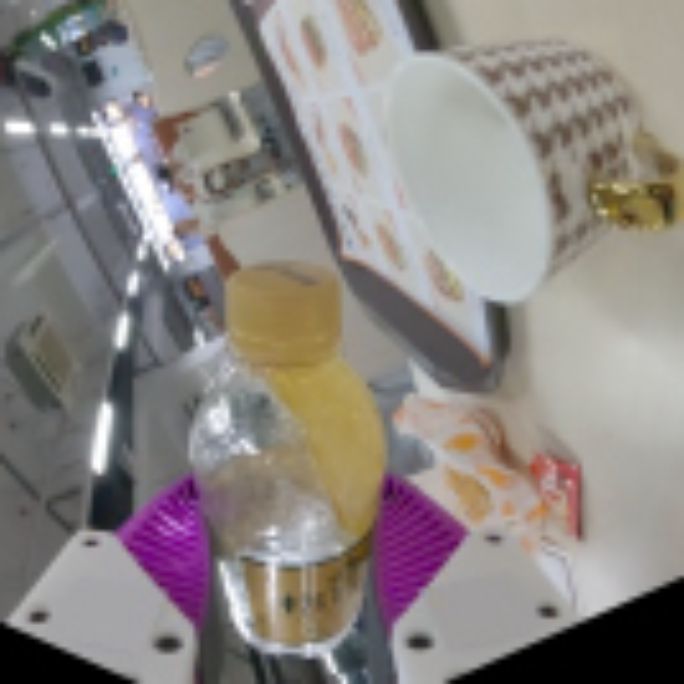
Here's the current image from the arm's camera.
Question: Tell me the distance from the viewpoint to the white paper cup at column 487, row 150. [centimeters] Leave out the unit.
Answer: 10.9

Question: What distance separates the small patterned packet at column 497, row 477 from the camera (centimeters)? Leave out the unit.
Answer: 29.7

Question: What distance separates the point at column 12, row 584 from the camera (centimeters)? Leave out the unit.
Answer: 248.8

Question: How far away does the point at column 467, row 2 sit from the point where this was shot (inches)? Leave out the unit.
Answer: 5.3

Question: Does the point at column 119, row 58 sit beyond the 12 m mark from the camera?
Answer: nope

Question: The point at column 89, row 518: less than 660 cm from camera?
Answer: yep

